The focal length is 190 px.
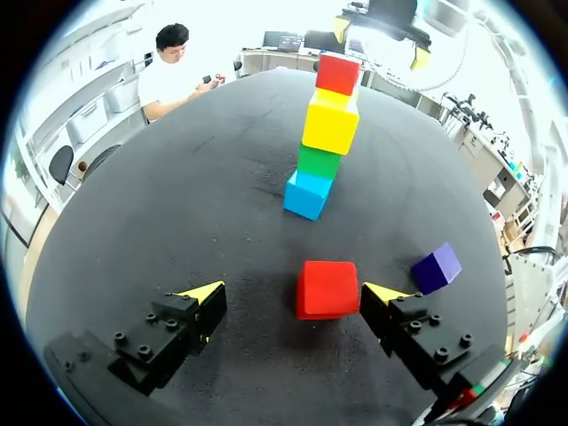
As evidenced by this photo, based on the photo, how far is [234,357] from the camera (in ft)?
0.290

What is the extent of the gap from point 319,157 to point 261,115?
196 millimetres

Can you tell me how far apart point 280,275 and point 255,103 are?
0.316 m

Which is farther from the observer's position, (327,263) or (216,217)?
(216,217)

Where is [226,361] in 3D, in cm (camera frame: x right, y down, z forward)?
(-4.1, 9.0, 8.6)

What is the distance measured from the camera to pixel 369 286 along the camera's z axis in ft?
0.321

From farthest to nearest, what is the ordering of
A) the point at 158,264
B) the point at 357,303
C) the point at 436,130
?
the point at 436,130, the point at 158,264, the point at 357,303

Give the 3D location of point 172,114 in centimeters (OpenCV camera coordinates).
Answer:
(-23.2, -19.8, 26.6)

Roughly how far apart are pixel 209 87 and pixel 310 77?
2.966 feet

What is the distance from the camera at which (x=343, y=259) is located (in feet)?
0.453

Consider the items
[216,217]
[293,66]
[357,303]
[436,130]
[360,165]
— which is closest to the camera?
[357,303]

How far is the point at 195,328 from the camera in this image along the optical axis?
61 mm

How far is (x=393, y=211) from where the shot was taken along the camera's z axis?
6.86 inches

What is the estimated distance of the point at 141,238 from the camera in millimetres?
125

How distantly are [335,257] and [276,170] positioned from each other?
0.347ft

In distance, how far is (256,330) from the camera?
10.1 centimetres

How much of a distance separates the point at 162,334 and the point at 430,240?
0.224 meters

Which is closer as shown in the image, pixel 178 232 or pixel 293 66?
pixel 178 232

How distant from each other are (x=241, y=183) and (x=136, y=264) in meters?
0.125

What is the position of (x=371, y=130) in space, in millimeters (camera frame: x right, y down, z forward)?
(140, -153, 286)

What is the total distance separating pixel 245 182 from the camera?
0.175 m

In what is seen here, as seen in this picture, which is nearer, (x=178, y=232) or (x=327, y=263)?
(x=327, y=263)

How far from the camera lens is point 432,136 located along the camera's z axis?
1.189 feet
